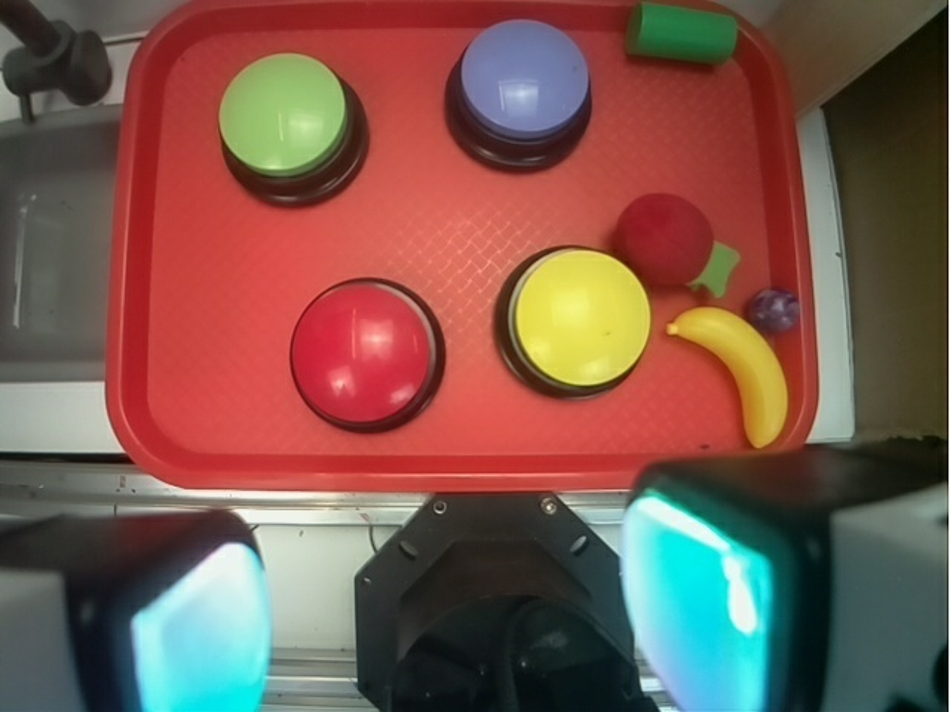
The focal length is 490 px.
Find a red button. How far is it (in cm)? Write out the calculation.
Position in the image: (362, 353)
Edge pixels: (290, 356), (443, 356)
Span in pixels = 443 − 290 = 153 px
Actual span ≈ 7.7 cm
Distance from the camera = focal length × actual span / span in pixels = 490 × 7.7 / 153 = 24.7 cm
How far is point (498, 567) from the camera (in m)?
0.223
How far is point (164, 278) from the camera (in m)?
0.275
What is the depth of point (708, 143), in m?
0.288
